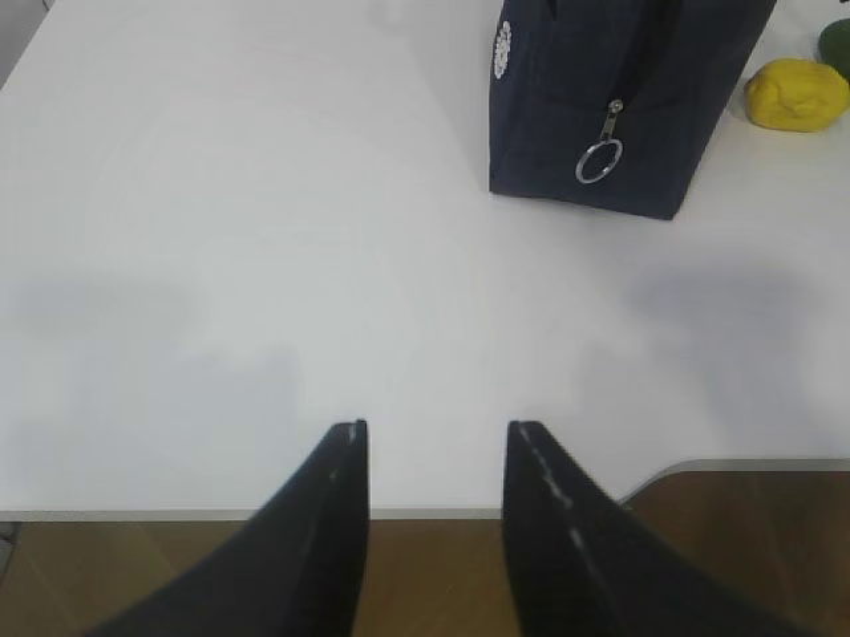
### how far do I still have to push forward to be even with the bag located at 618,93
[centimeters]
approximately 17.8 centimeters

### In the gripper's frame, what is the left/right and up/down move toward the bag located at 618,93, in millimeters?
right 74 millimeters; up 57 millimeters

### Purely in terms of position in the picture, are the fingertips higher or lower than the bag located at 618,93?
lower

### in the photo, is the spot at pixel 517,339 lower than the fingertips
no

